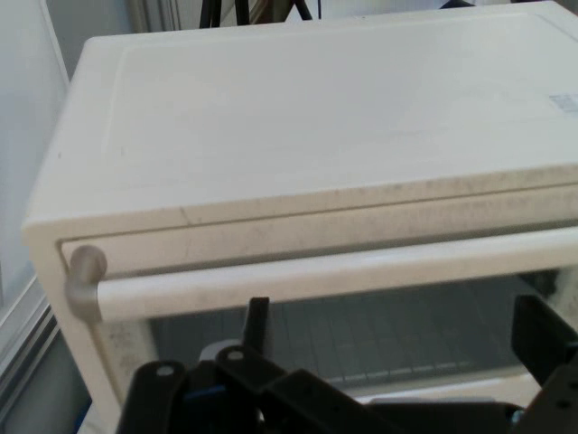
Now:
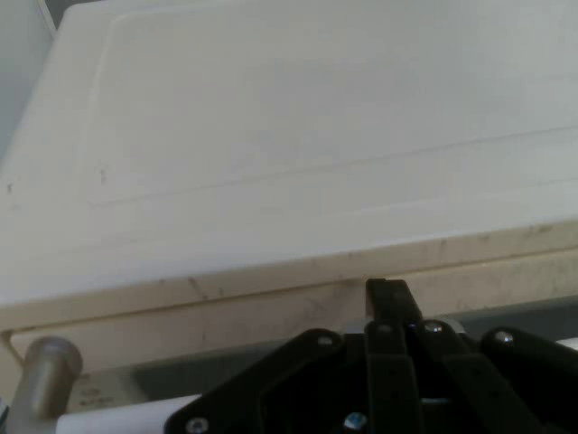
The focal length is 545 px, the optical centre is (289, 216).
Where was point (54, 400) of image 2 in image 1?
[92, 277]
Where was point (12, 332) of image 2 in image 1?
[63, 241]
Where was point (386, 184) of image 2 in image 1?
[307, 160]
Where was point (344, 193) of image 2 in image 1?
[280, 165]
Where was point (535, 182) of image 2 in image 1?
[398, 161]
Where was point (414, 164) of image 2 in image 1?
[326, 149]
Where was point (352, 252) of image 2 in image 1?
[281, 196]
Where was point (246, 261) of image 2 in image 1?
[215, 200]
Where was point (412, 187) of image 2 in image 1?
[323, 162]
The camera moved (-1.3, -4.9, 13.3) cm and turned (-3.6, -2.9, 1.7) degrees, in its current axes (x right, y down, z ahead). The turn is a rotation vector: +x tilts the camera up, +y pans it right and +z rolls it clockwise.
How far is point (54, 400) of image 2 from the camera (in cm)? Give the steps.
Same point in image 1: (92, 277)
Lens distortion: small
Corrected for the turn = (92, 277) rotated by (3.6, 2.9, -1.7) degrees = (125, 247)
Disparity in y = 247 − 400 = -153 px
Pixels from centre = 247 − 216 = 31 px
Depth = (focal length × move down − pixels from centre × move ahead) / disparity = (545 × (-4.9) − 31 × 13.3) / (-153) = (-2670.5 − 412.3) / (-153) = -3082.8 / (-153) = 20.1 cm
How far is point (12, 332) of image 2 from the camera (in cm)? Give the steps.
Same point in image 1: (63, 241)
Lens distortion: small
Corrected for the turn = (63, 241) rotated by (3.6, 2.9, -1.7) degrees = (95, 213)
Disparity in y = 213 − 332 = -119 px
Pixels from centre = 213 − 216 = -3 px
Depth = (focal length × move down − pixels from centre × move ahead) / disparity = (545 × (-4.9) − (-3) × 13.3) / (-119) = (-2670.5 − (-39.9)) / (-119) = -2630.6 / (-119) = 22.1 cm
